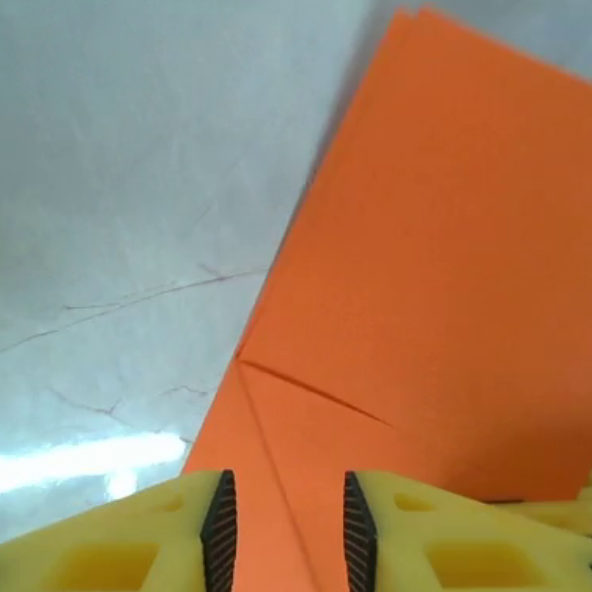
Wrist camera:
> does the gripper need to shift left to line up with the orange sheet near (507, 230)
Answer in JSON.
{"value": false}
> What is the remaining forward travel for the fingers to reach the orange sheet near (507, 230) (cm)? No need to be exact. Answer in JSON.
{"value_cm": 7}
